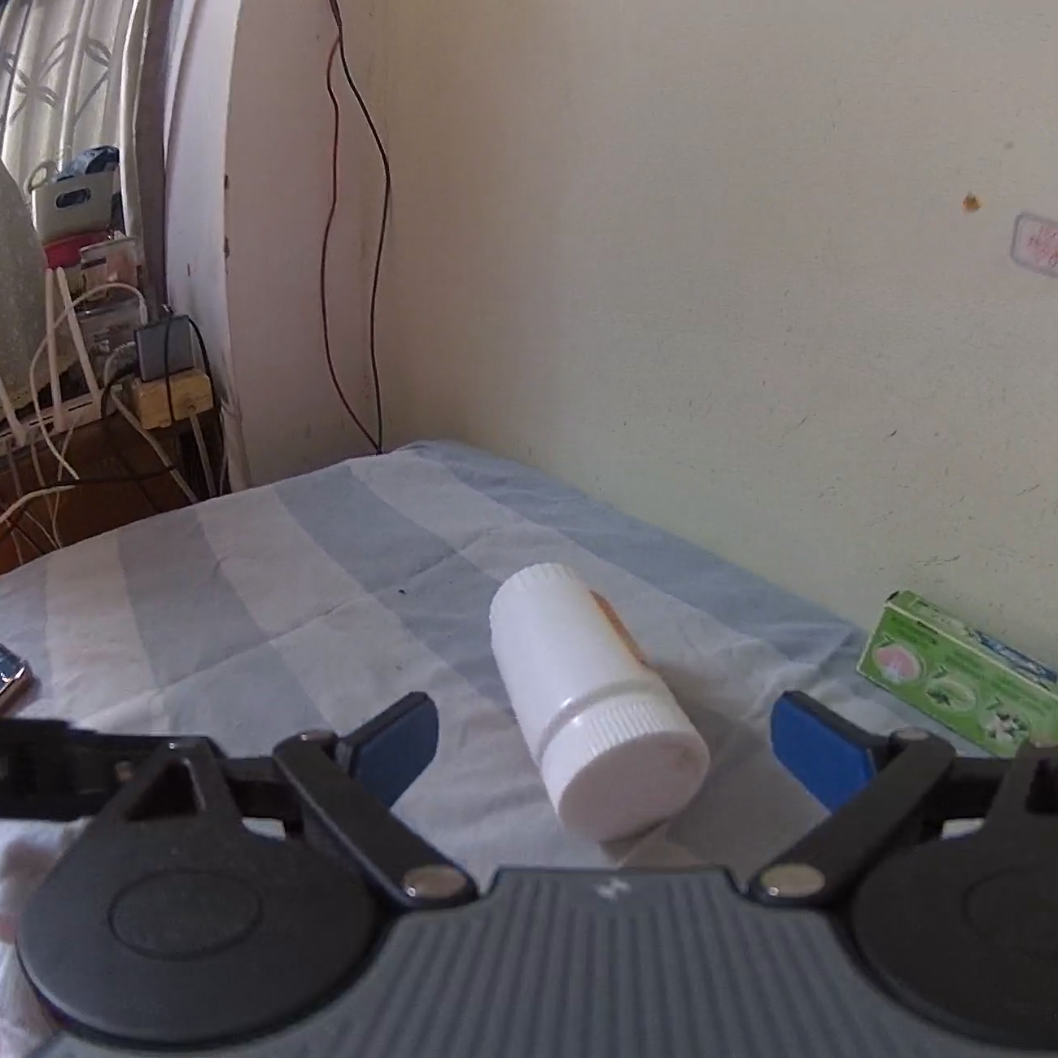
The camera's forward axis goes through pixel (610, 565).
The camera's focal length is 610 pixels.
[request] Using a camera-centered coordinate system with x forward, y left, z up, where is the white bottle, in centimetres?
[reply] 15.1, 0.0, -4.7
